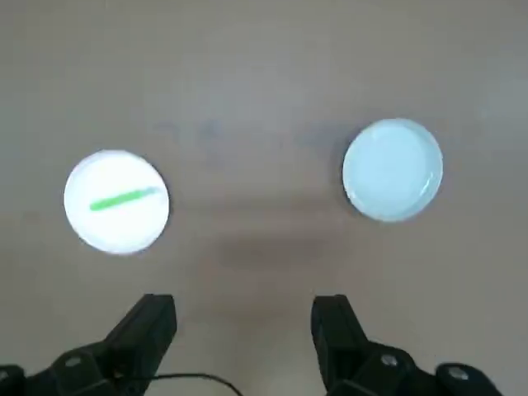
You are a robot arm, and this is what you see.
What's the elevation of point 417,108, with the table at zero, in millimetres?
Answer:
0 mm
